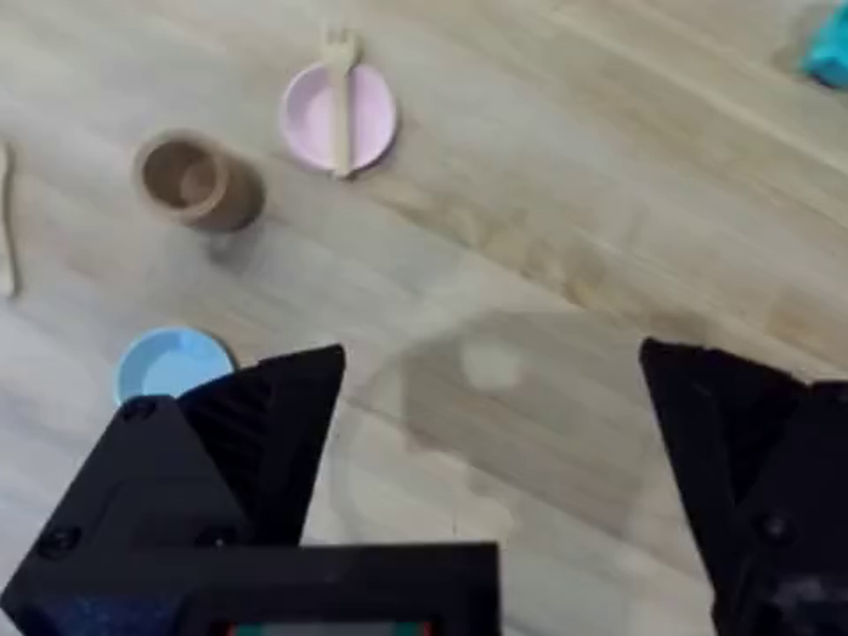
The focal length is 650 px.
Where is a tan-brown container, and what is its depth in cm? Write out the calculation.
Position in the image: (181, 168)
Edge pixels: (179, 222), (218, 145)
Span in the image = √((218 - 179)² + (222 - 145)²) = 86 px
Actual span ≈ 5.4 cm
Distance from the camera = focal length × actual span / span in the image = 650 × 5.4 / 86 = 40.8 cm
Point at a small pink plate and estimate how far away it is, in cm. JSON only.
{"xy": [306, 106], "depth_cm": 45.8}
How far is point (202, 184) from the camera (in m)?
0.442
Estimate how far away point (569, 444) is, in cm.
46.5
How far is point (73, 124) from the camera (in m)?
0.451
